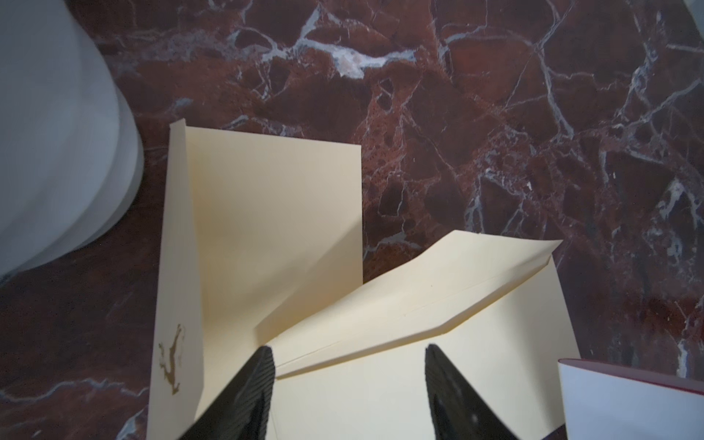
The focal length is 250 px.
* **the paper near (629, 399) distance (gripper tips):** 153 millimeters
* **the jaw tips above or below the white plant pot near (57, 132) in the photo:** below
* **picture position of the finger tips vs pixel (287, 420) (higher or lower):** higher
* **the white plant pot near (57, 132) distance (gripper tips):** 112 millimeters
